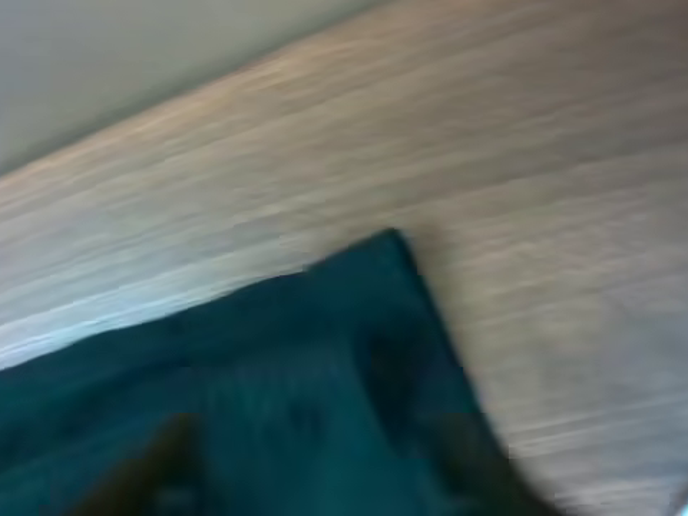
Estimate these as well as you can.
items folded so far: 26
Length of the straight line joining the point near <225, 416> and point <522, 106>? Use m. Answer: 0.197
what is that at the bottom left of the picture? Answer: it looks like a piece of dark teal fabric.
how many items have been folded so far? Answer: 26 items have been folded so far.
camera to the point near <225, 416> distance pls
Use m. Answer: 0.213
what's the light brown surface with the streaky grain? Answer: a wood-look surface
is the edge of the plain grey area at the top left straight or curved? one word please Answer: straight
